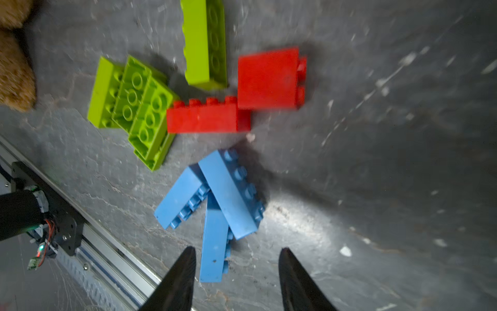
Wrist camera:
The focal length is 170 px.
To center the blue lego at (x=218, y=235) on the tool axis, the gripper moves 1.9 centimetres left and 2.8 centimetres down.
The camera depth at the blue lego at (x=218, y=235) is 13.9 centimetres.
